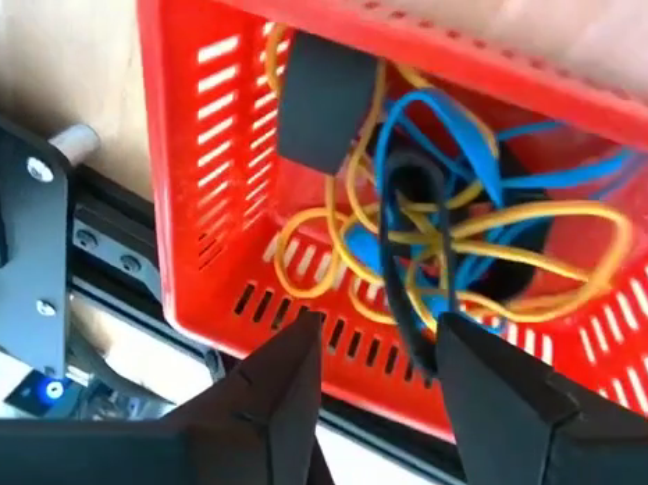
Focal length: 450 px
> lateral/vertical alignment correction for the red tray at (x=221, y=238)
Measure in inches. Write numbers in words.
two inches left, then zero inches up
> Is the red tray at (x=221, y=238) beyond where the jaws end up after a 1 inch advance along their pointing direction? Write 1 for yes and 0 for no.
1
